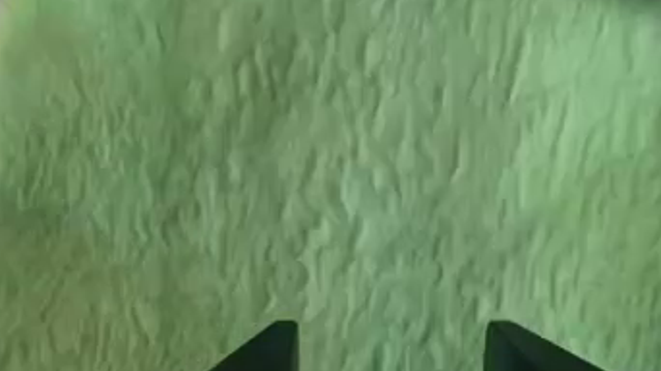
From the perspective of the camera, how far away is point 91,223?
5.06 inches

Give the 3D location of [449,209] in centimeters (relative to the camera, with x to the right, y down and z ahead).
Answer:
(2.4, 0.5, 12.8)

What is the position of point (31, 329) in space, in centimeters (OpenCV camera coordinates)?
(-6.0, 2.9, 12.5)

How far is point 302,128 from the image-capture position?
0.430 feet

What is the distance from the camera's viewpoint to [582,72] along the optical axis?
133 mm

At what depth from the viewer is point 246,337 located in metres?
0.12

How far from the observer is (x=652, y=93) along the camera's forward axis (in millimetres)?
132

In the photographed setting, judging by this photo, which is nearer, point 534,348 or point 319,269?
point 534,348

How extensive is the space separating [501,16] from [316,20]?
39mm

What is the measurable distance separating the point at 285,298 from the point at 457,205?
40 mm

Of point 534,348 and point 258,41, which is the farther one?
point 258,41

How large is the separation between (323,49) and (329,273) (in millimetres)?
47

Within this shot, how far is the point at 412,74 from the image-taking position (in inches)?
5.24

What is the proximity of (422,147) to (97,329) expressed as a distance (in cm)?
7.6

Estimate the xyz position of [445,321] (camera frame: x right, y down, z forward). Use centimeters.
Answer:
(2.3, 2.7, 12.3)

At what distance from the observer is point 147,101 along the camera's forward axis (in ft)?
0.43

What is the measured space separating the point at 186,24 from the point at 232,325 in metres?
0.06

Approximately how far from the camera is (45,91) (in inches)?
5.25

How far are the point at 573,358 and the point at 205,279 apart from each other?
72 millimetres

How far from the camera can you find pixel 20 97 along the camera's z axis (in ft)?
0.44
